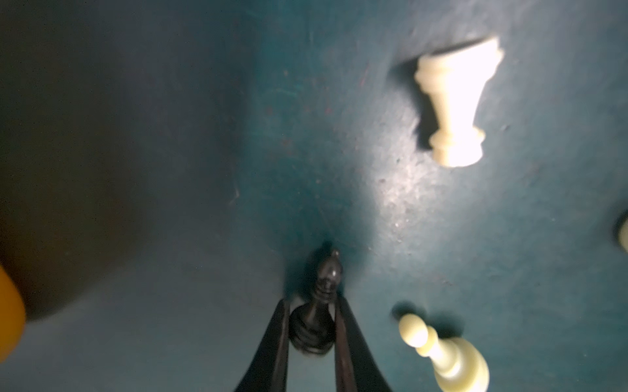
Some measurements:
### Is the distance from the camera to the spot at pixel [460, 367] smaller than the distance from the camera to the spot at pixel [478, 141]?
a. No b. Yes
a.

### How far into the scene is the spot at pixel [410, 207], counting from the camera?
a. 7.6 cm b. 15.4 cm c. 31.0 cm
a.

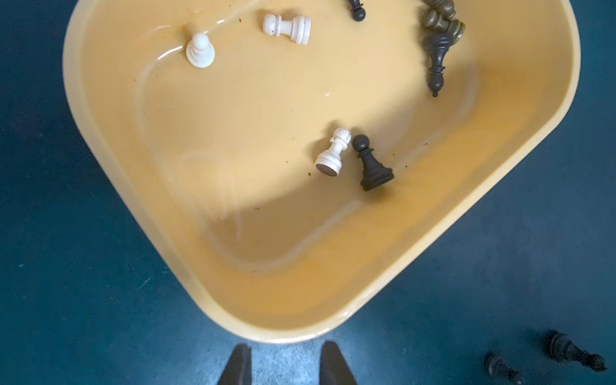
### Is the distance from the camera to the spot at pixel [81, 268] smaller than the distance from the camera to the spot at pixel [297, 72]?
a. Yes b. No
a.

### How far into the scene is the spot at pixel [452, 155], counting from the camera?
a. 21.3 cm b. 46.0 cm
a.

